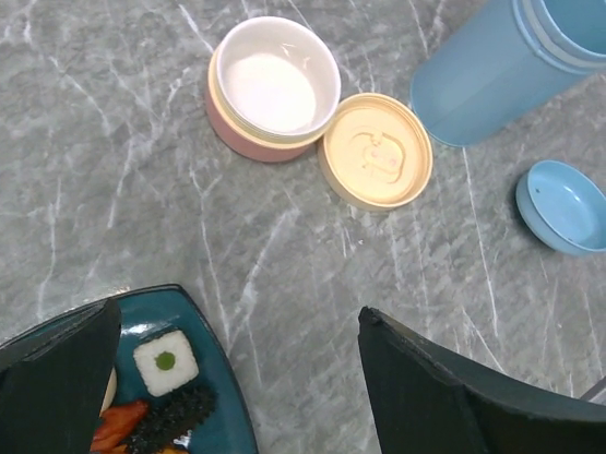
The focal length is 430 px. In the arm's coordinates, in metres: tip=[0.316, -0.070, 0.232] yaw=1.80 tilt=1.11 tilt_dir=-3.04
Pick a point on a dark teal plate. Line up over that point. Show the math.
Dark teal plate: at (224, 452)
Where the gripper would land: (189, 337)
Error right in the picture ~ 0.031 m
Error up in the picture ~ -0.089 m
Picture right, in the arm's axes = (cos(yaw), sin(yaw)) = (cos(1.80), sin(1.80)) = (-0.227, 0.974)
Picture up, in the arm's axes = (-sin(yaw), cos(yaw)) = (-0.974, -0.227)
Move = error right * picture right + error up * picture up = 0.031 * (-0.227, 0.974) + (-0.089) * (-0.974, -0.227) = (0.080, 0.050) m
Target = tip + move = (0.316, -0.070) + (0.080, 0.050) = (0.396, -0.020) m
Length of the move = sqrt(0.080**2 + 0.050**2) = 0.094 m
Lined up to begin with (within 0.02 m)? 0.094 >= 0.02, so no
